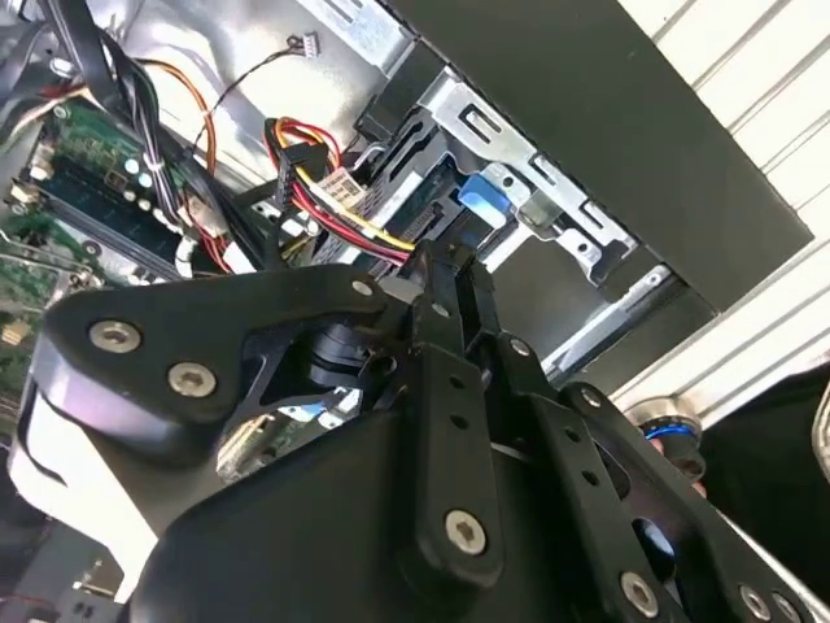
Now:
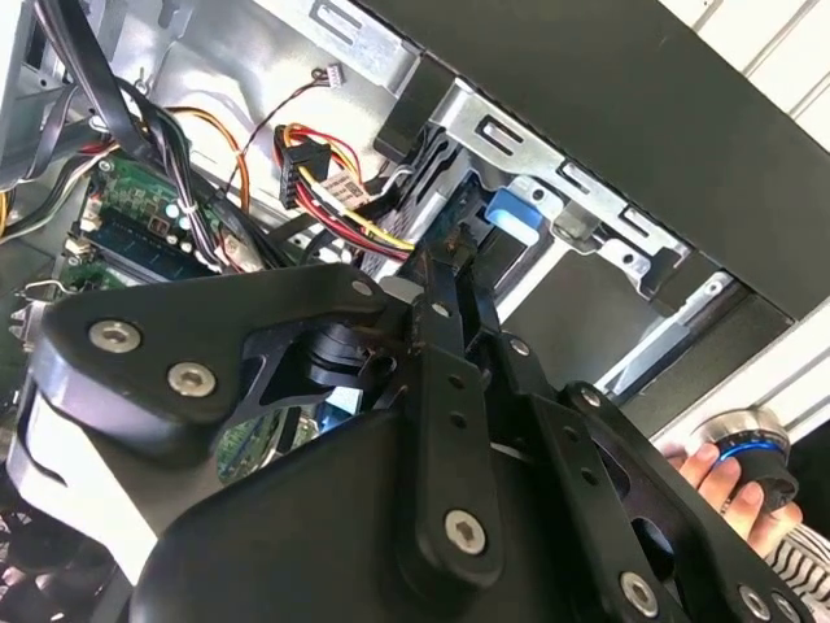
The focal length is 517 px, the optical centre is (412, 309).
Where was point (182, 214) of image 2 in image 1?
[144, 171]
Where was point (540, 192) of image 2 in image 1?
[510, 180]
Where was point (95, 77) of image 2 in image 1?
[73, 22]
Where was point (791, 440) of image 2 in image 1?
[703, 426]
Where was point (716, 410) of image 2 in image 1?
[642, 396]
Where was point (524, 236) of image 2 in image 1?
[492, 219]
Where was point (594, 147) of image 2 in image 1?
[564, 143]
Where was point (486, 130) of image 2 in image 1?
[469, 117]
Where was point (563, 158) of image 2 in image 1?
[535, 151]
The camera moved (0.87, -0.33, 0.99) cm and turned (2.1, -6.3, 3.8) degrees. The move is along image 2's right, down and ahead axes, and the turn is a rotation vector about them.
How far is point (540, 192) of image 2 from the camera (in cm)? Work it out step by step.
In image 1: (510, 180)
Lens distortion: small
With the camera's turn undone = (510, 180) rotated by (-2.1, 6.3, -3.8) degrees = (561, 189)
Parallax in x = 561 - 540 = 21 px
Pixels from centre = 561 - 412 = 149 px
Depth = (focal length * move right - pixels from centre * move ahead) / parallax = (517 * 0.87 - 149 * 0.99) / 21 = (449.79 - 147.51) / 21 = 302.28 / 21 = 14.4 cm
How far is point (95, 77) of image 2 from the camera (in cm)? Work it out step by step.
In image 1: (73, 22)
Lens distortion: small
With the camera's turn undone = (73, 22) rotated by (-2.1, 6.3, -3.8) degrees = (138, 83)
Parallax in x = 138 - 95 = 43 px
Pixels from centre = 138 - 412 = -274 px
Depth = (focal length * move right - pixels from centre * move ahead) / parallax = (517 * 0.87 - (-274) * 0.99) / 43 = (449.79 - (-271.26)) / 43 = 721.05 / 43 = 16.8 cm
